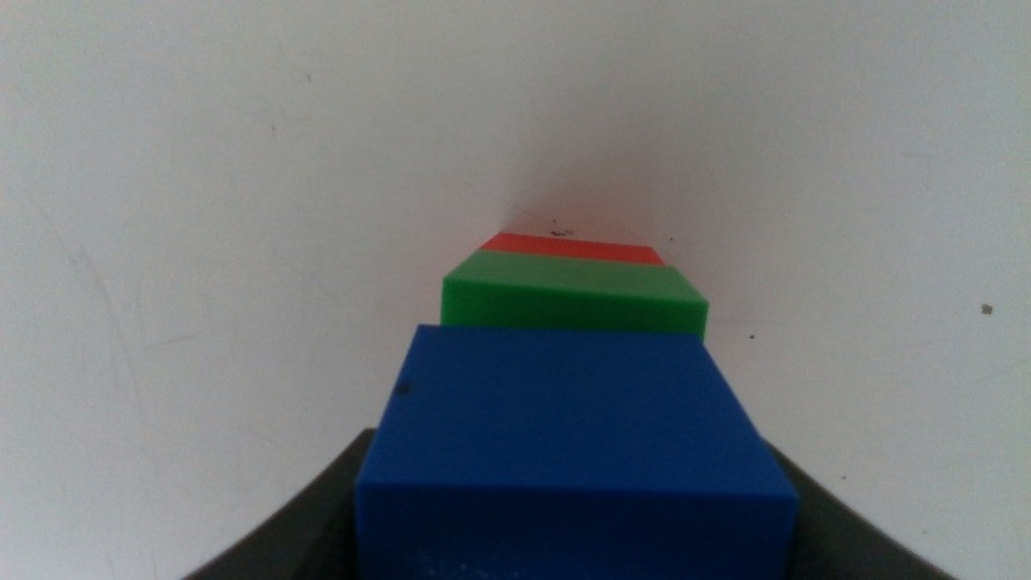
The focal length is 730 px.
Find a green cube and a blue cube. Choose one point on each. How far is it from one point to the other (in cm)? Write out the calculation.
Green cube: at (524, 290), depth ≈ 14.1 cm
Blue cube: at (571, 461), depth ≈ 9.4 cm
Offset across the image ≈ 2.3 cm
Depth offset = 14.1 - 9.4 = 4.7 cm
Total distance = √(offset across the image² + depth offset²) = √(2.3² + 4.7²) = 5.2 cm
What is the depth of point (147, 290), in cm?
24.4
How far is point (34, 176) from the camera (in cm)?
24.2
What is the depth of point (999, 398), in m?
0.225
